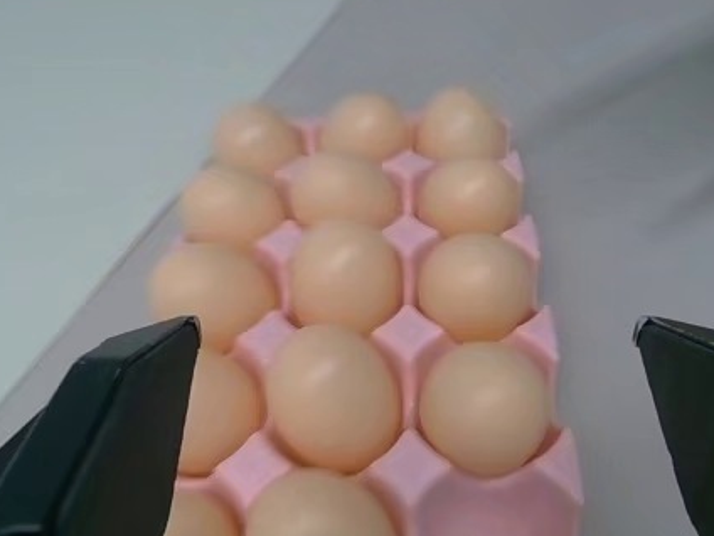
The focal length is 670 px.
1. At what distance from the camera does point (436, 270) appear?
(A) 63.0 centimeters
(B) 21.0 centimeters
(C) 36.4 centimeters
B
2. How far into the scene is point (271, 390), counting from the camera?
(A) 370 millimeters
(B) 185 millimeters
B
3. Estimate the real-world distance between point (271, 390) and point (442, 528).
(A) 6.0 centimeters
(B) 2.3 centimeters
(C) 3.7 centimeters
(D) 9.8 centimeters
A
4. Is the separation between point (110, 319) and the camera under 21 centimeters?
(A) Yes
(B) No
B
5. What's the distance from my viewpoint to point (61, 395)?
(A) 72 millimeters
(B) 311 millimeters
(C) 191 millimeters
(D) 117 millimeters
A
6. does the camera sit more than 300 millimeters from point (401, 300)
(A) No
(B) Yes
A
